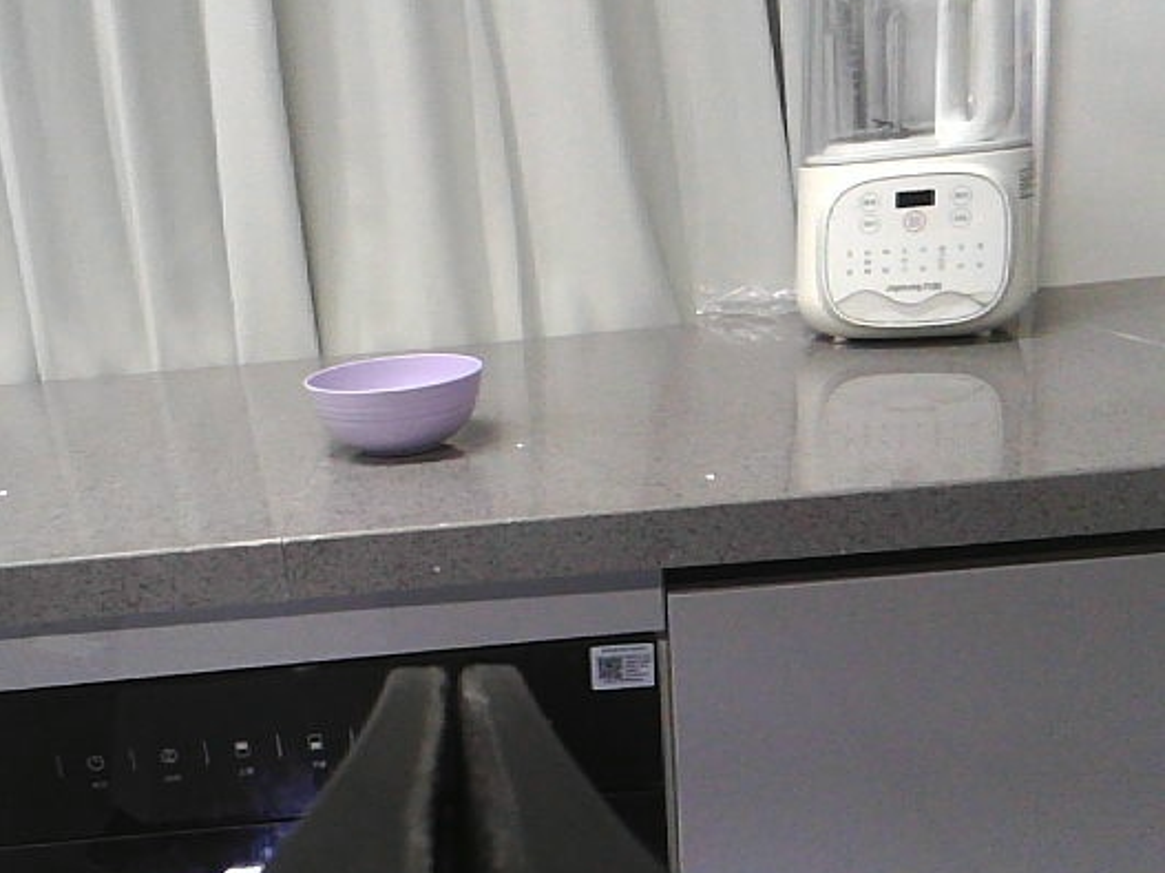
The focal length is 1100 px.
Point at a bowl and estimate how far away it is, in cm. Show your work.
Position in the image: (401, 403)
Edges: (315, 404), (474, 404)
Apparent size = 474 - 315 = 159 px
Actual size ≈ 11.3 cm
Distance from the camera = focal length * actual size / apparent size = 1100 * 11.3 / 159 = 78.2 cm
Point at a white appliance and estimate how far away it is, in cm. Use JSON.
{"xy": [922, 71], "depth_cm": 100.1}
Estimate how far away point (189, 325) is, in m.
1.258
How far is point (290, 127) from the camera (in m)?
1.214
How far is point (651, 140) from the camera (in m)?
1.221
